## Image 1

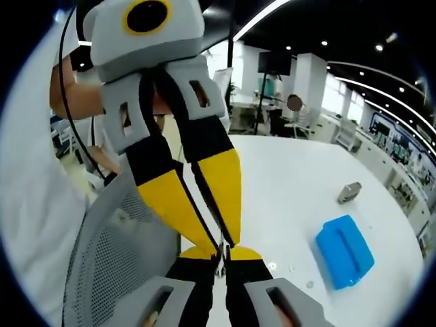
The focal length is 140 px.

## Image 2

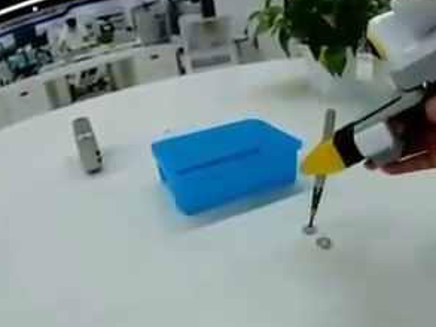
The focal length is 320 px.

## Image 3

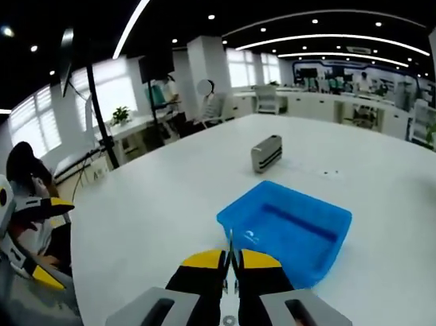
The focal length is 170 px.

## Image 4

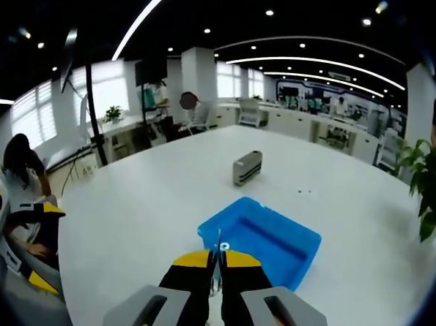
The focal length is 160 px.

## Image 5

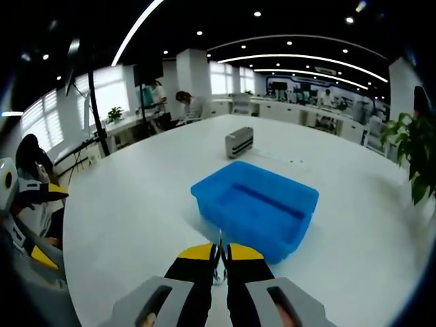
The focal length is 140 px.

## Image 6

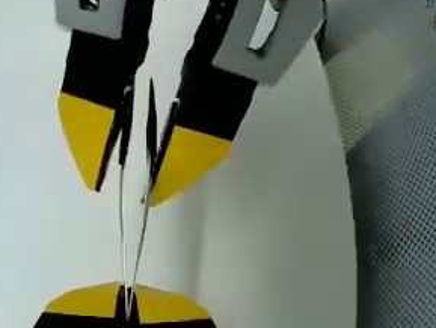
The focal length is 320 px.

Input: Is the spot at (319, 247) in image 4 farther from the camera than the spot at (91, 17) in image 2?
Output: No.
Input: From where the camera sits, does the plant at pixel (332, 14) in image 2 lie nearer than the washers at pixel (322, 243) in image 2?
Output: No.
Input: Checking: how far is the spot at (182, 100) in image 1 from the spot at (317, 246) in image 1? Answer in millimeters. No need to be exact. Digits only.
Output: 367
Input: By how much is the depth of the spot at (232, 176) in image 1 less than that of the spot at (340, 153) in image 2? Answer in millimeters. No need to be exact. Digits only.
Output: 173
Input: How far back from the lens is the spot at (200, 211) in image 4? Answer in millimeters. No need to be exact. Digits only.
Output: 325
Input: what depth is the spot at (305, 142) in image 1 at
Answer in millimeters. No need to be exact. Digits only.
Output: 772
